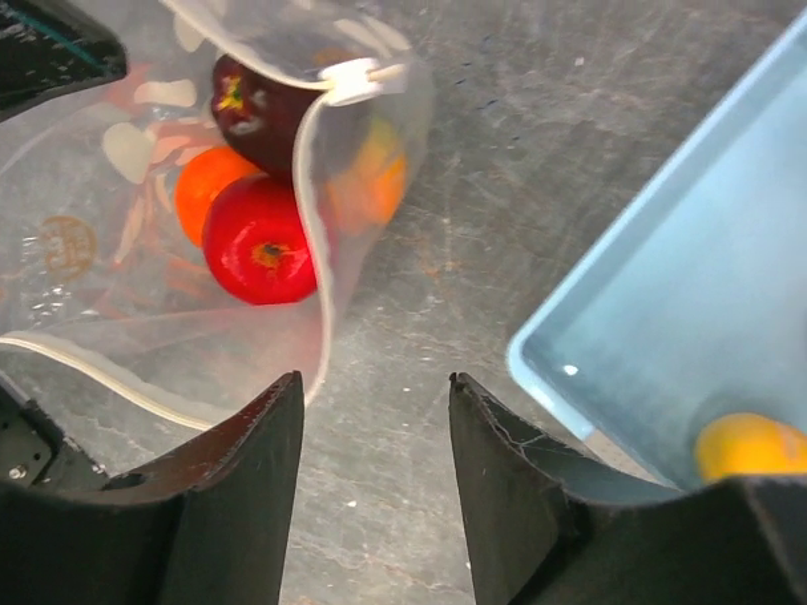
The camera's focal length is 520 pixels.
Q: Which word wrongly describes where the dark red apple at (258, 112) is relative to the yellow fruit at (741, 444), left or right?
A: right
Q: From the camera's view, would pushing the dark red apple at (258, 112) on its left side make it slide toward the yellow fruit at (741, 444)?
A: yes
